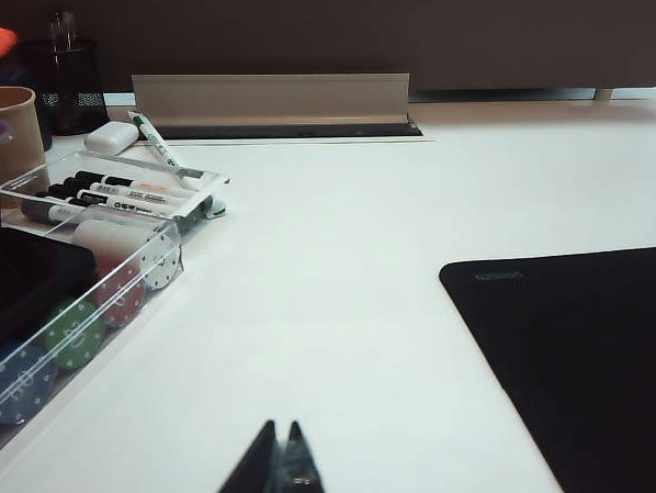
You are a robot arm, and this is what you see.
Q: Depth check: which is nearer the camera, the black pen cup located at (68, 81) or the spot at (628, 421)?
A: the spot at (628, 421)
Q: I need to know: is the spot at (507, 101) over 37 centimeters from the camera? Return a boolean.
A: true
